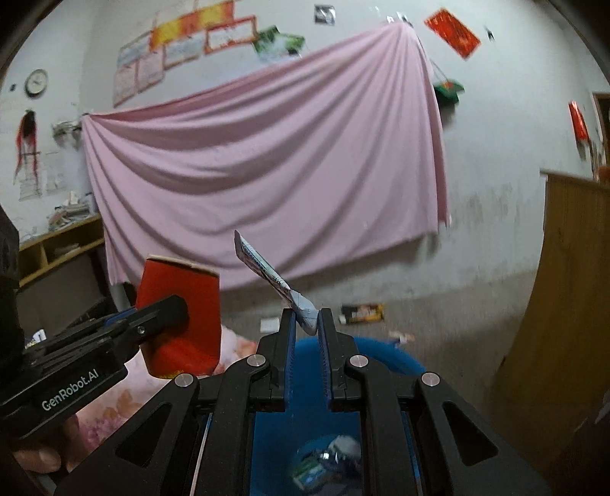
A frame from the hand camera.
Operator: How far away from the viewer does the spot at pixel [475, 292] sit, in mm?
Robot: It's about 1101 mm away.
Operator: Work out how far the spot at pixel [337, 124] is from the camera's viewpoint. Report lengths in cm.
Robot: Roughly 89.2 cm from the viewpoint.
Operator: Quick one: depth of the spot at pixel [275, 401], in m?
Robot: About 0.064 m.
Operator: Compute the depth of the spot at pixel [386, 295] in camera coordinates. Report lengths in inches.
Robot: Close to 46.8 in.
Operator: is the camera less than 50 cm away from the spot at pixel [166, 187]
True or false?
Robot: False.
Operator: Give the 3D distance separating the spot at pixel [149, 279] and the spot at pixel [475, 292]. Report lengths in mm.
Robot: My estimate is 1504 mm.
